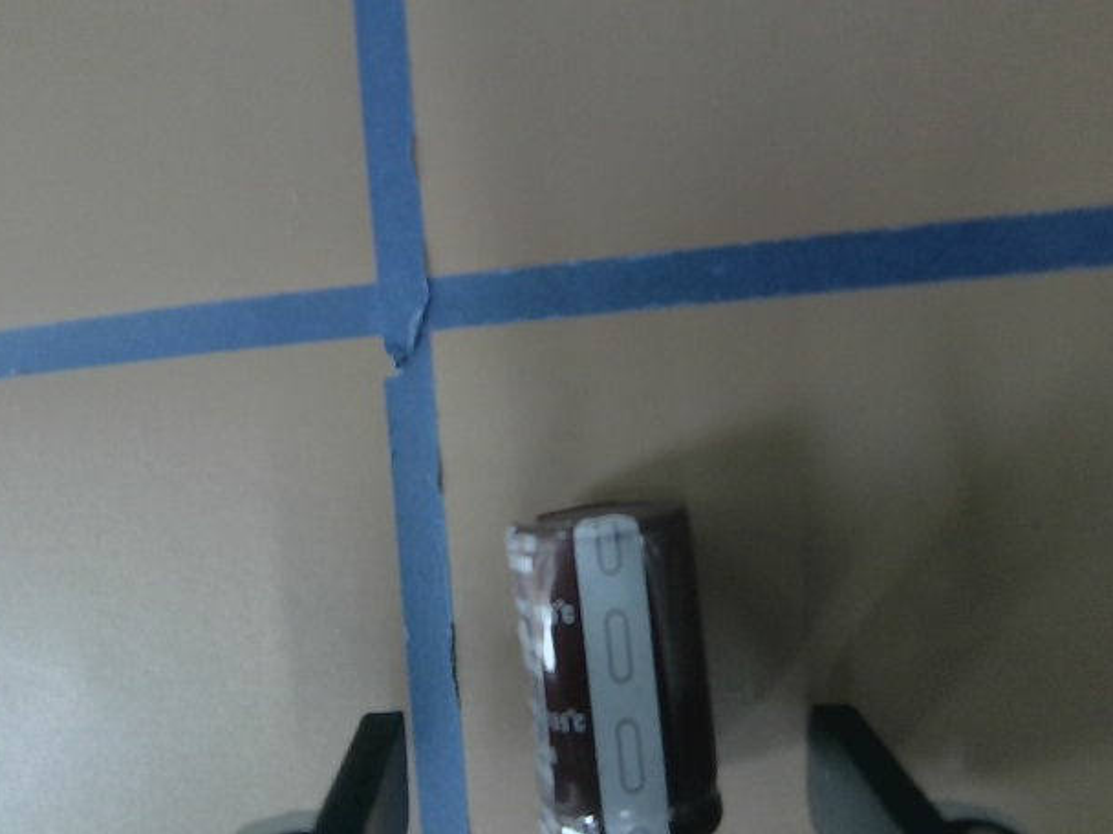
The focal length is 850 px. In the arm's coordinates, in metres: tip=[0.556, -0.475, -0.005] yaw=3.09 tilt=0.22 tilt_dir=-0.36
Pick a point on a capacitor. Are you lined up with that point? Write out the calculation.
Capacitor: pixel (608, 679)
Spot straight below the gripper: (603, 745)
Error right in the image ≈ 0.006 m
Error up in the image ≈ 0.024 m
Image right, in the arm's axes = (cos(yaw), sin(yaw)) = (cos(3.09), sin(3.09)) = (-0.999, 0.052)
Image up, in the arm's axes = (-sin(yaw), cos(yaw)) = (-0.052, -0.999)
Move = error right × image right + error up × image up = 0.006 × (-0.999, 0.052) + 0.024 × (-0.052, -0.999) = (-0.007, -0.024) m
Goal = tip + move = (0.556, -0.475) + (-0.007, -0.024) = (0.549, -0.499) m
Distance to move = √((-0.007)² + (-0.024)²) = 0.025 m
Lined up (within 0.02 m)? 0.025 ≥ 0.02, so no
